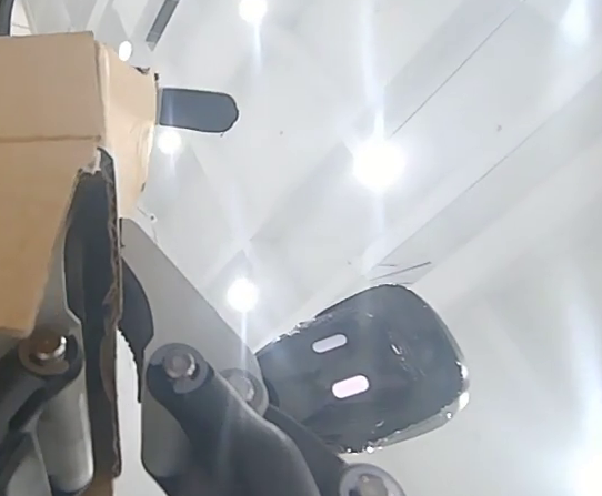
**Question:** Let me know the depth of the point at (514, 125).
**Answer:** Depth: 4.58 m.

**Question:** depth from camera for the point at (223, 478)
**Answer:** That's 0.08 m.

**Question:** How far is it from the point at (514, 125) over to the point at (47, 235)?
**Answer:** 4.86 m or so.

